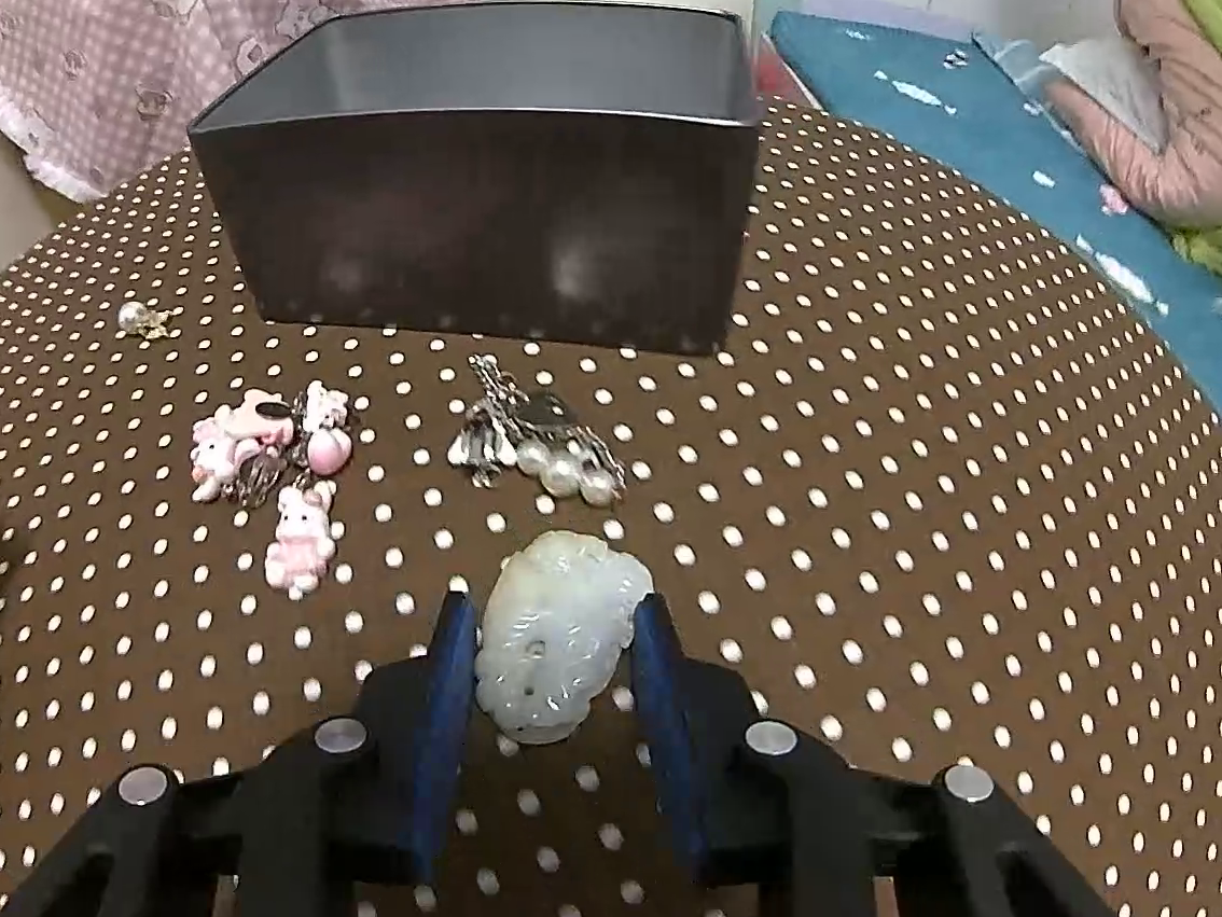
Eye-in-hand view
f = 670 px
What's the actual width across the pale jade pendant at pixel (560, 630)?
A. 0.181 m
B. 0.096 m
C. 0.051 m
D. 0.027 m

D

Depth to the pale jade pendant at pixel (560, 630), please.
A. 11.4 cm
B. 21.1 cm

A

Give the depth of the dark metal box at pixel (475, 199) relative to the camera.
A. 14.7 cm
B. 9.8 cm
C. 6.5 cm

A

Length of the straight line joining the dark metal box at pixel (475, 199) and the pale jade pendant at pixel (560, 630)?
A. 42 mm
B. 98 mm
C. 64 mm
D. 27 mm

B

